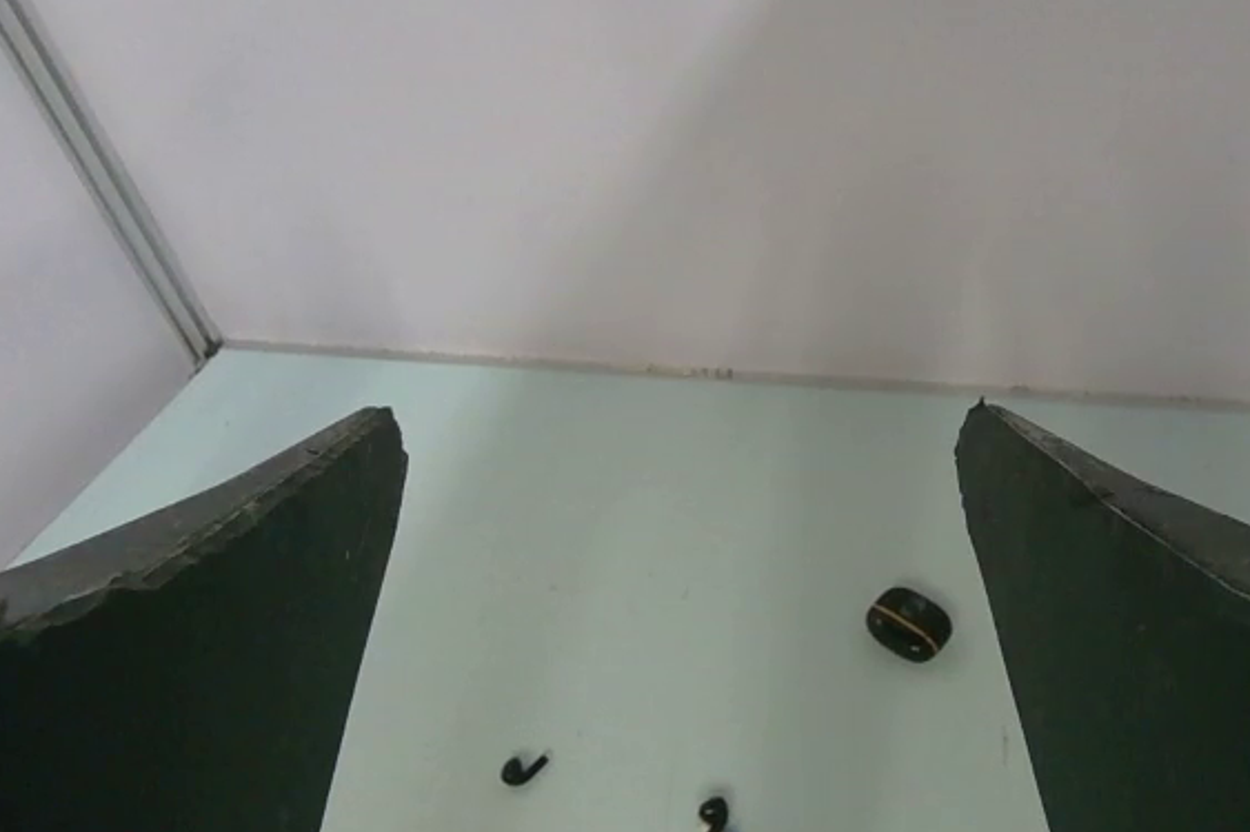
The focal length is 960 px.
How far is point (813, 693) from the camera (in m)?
0.627
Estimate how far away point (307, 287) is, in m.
1.020
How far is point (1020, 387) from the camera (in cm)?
84.1
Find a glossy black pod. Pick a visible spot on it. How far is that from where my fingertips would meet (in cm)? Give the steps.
Where the fingertips would meet: pixel (679, 425), depth ≈ 14.9 cm
Glossy black pod: pixel (906, 622), depth ≈ 63.3 cm
Ahead = object depth − fingertip depth = 63.3 − 14.9 = 48.4 cm
Right of the fingertips ≈ 14.9 cm
Down from the fingertips ≈ 18.7 cm
Total distance = √(ahead² + right² + down²) = √(48.4² + 14.9² + 18.7²) = 54.0 cm
